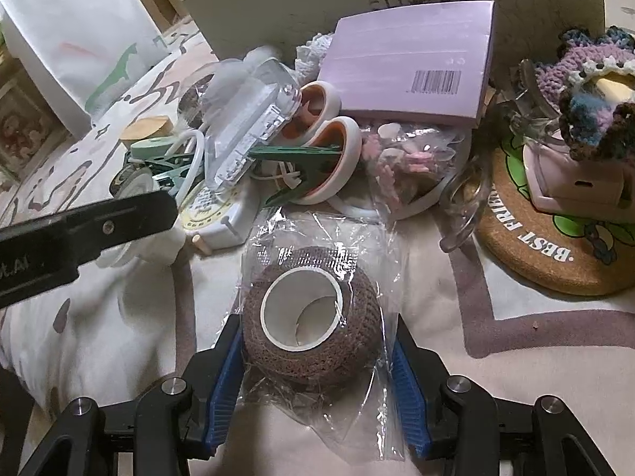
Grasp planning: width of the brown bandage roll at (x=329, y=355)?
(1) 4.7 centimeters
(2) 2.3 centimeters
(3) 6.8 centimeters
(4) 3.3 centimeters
1
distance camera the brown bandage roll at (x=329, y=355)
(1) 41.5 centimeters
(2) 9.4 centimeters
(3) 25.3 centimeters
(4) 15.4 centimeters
2
